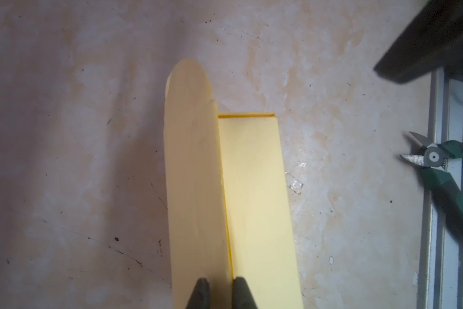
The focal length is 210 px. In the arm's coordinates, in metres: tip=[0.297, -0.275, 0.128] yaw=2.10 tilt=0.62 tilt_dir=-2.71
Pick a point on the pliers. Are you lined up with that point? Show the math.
Pliers: pixel (447, 197)
Where the gripper would land if it went straight down: (219, 292)
Offset right in the picture ≈ 0.264 m
Offset up in the picture ≈ 0.043 m
Picture right, in the arm's axes = (cos(yaw), sin(yaw)) = (cos(2.10), sin(2.10)) = (-0.505, 0.863)
Picture up, in the arm's axes = (-sin(yaw), cos(yaw)) = (-0.863, -0.505)
Move = offset right × picture right + offset up × picture up = 0.264 × (-0.505, 0.863) + 0.043 × (-0.863, -0.505) = (-0.170, 0.206) m
Target = tip + move = (0.297, -0.275) + (-0.170, 0.206) = (0.127, -0.069) m
Length of the move = √((-0.170)² + 0.206²) = 0.267 m
Lined up (within 0.02 m)? 0.267 ≥ 0.02, so no
